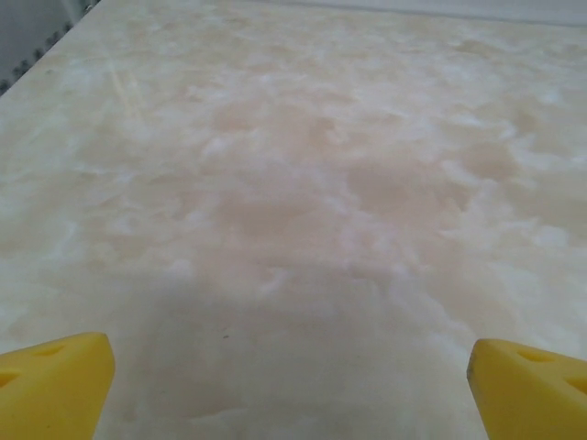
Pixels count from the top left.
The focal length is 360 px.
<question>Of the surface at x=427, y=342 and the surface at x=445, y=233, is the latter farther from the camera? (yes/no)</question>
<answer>yes</answer>
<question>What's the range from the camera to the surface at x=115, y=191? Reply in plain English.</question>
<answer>It's roughly 21.5 centimetres from the lens.</answer>
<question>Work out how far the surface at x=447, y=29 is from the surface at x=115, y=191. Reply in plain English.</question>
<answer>Looks like 32.2 centimetres.</answer>
